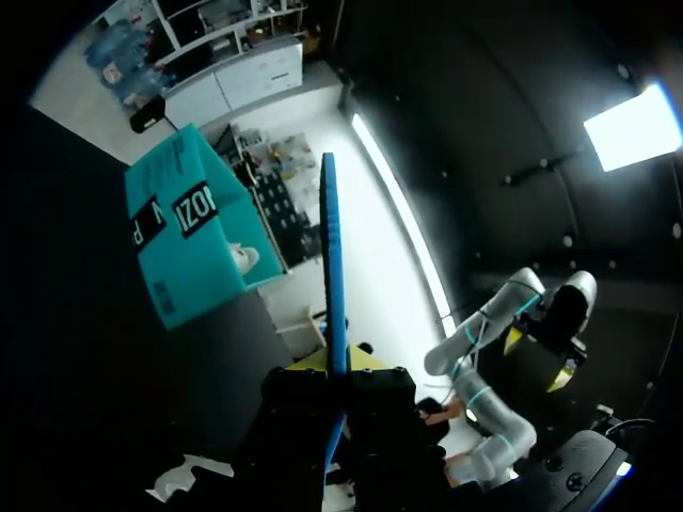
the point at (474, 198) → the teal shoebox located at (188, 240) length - 3.1 m.
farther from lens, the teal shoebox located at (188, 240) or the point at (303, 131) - The point at (303, 131).
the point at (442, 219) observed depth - 3.1 m.
